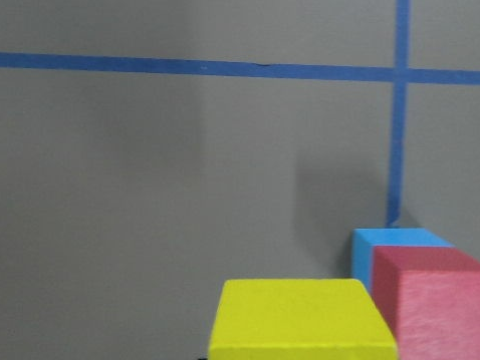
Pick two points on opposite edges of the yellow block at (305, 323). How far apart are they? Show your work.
True size ≈ 4.9 cm
Edges: (215, 323), (385, 323)
Size in the image = 385 − 215 = 170 px
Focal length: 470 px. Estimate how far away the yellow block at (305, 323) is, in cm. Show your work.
Depth = focal length × true size ÷ size in the image = 470 × 4.9 ÷ 170 = 13.5 cm
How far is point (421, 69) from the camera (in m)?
0.33
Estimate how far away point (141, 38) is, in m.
0.32
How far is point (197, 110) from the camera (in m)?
0.32
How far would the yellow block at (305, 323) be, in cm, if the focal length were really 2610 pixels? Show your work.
Depth = focal length × true size ÷ size in the image = 2610 × 4.9 ÷ 170 = 75.2 cm
